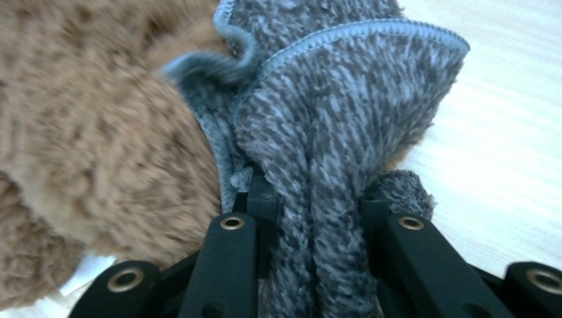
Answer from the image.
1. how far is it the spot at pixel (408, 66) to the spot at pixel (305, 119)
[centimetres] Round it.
Just about 3 centimetres.
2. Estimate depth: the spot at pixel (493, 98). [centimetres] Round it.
Estimated at 19 centimetres.
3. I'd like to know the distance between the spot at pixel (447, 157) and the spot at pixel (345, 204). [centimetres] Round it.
I'd say 14 centimetres.
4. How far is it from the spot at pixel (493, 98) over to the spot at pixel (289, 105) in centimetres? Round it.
Best guess: 19 centimetres.
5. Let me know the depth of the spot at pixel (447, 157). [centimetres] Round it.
I'd estimate 18 centimetres.
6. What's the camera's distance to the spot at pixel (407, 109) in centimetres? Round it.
Looks like 8 centimetres.
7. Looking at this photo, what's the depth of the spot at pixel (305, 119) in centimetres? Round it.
The camera is 8 centimetres from the spot at pixel (305, 119).
